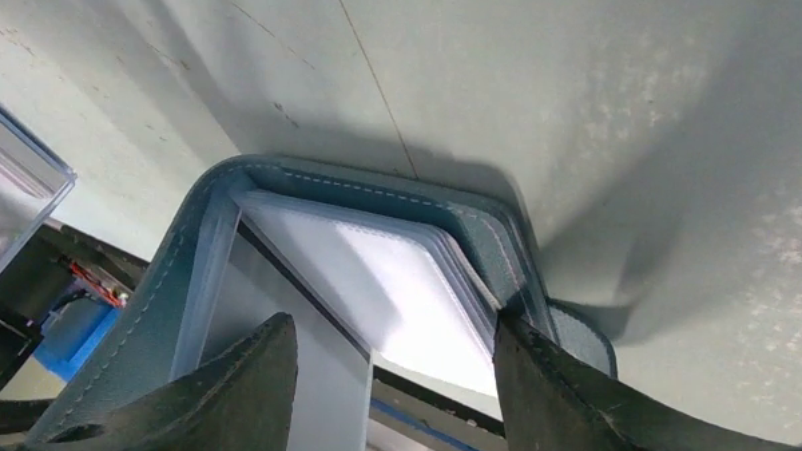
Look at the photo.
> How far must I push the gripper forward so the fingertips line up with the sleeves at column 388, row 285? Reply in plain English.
The remaining forward travel before the fingers are even with the sleeves at column 388, row 285 is 0.6 centimetres.
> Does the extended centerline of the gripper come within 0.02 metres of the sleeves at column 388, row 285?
yes
